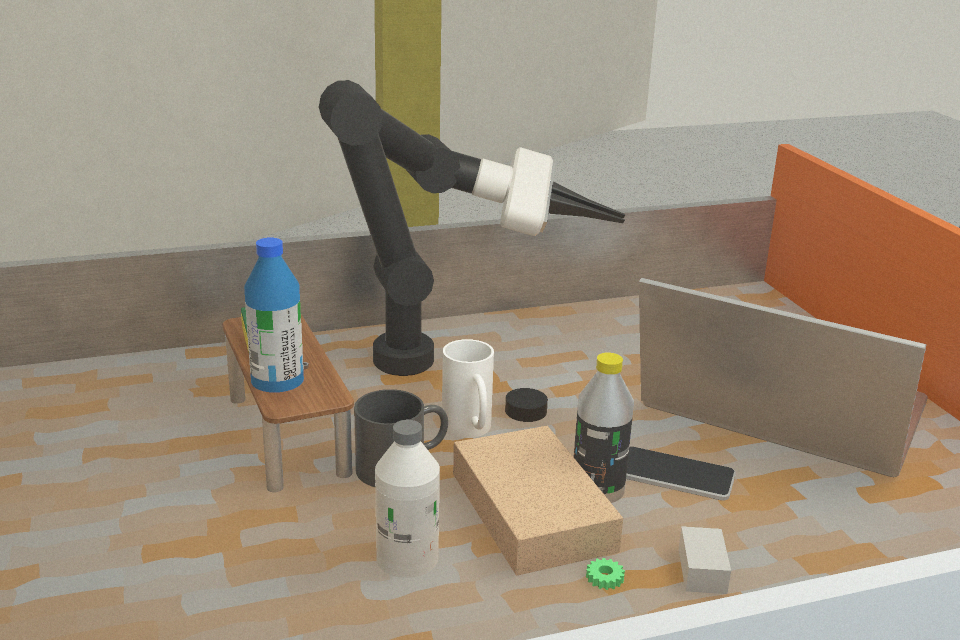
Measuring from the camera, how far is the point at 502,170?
1.56m

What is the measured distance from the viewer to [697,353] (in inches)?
54.23

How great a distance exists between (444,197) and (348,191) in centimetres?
48.6

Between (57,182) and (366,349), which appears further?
(57,182)

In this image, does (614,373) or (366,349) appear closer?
(614,373)

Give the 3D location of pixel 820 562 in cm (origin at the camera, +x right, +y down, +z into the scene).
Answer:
(38.1, 27.1, 118.5)

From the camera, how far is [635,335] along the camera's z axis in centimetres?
169.1

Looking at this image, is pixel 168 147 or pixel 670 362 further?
pixel 168 147

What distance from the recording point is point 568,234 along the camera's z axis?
1739mm

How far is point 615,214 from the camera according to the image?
1.61 m

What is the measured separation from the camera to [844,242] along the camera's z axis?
1.68 m

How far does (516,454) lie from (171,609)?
0.43 metres

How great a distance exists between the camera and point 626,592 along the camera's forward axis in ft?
3.71

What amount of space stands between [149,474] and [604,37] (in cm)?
497.7

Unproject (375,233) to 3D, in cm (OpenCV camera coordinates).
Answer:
(-14.5, -12.0, 146.5)

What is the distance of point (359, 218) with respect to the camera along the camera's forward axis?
471.6 cm

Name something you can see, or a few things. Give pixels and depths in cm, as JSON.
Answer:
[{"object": "cylinder", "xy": [526, 404], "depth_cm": 144.2}, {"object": "box", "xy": [536, 500], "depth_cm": 119.3}]

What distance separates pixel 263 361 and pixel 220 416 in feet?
0.72
